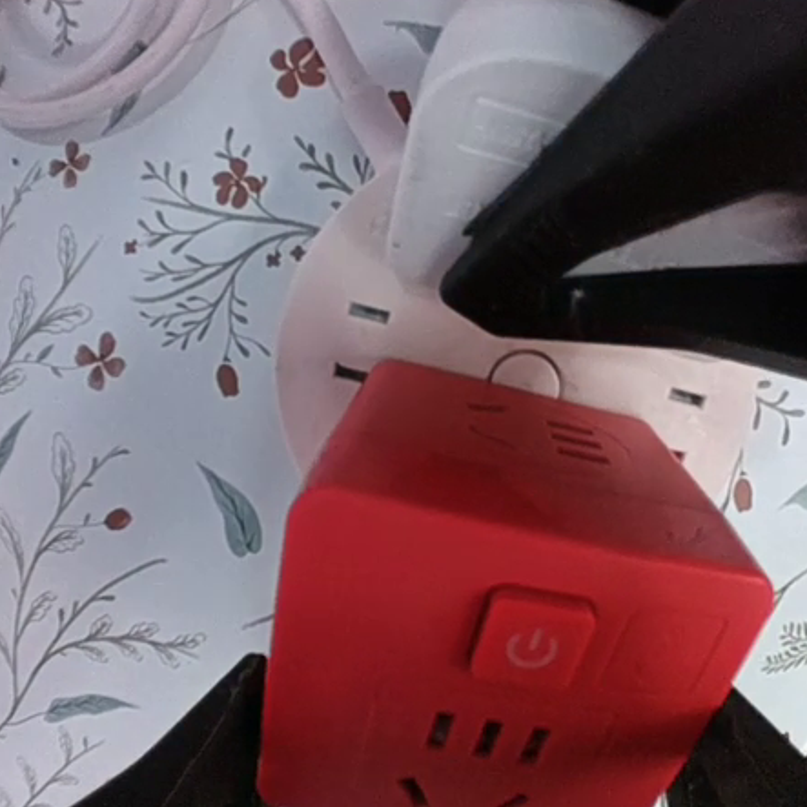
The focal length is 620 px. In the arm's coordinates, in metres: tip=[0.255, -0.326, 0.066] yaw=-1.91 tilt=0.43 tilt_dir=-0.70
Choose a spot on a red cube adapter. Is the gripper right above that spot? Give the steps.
Red cube adapter: at (521, 609)
Where the gripper would land: (472, 693)
Offset right in the picture ≈ 0.000 m
Offset up in the picture ≈ 0.029 m
Picture right, in the arm's axes = (cos(yaw), sin(yaw)) = (cos(-1.91), sin(-1.91)) = (-0.333, -0.943)
Picture up, in the arm's axes = (-sin(yaw), cos(yaw)) = (0.943, -0.333)
Move = offset right · picture right + offset up · picture up = 0.000 · (-0.333, -0.943) + 0.029 · (0.943, -0.333) = (0.027, -0.010) m
Target = tip + move = (0.255, -0.326) + (0.027, -0.010) = (0.282, -0.336) m
Length of the move = √(0.027² + (-0.010)²) = 0.029 m
Lined up (within 0.02 m)? 0.029 ≥ 0.02, so no
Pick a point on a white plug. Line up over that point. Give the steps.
White plug: at (525, 53)
Where the gripper would land: (472, 693)
Offset right in the picture ≈ 0.000 m
Offset up in the picture ≈ 0.086 m
Picture right, in the arm's axes = (cos(yaw), sin(yaw)) = (cos(-1.91), sin(-1.91)) = (-0.333, -0.943)
Picture up, in the arm's axes = (-sin(yaw), cos(yaw)) = (0.943, -0.333)
Move = offset right · picture right + offset up · picture up = 0.000 · (-0.333, -0.943) + 0.086 · (0.943, -0.333) = (0.081, -0.029) m
Target = tip + move = (0.255, -0.326) + (0.081, -0.029) = (0.336, -0.355) m
Length of the move = √(0.081² + (-0.029)²) = 0.086 m
Lined up already (within 0.02 m)? 0.086 ≥ 0.02, so no
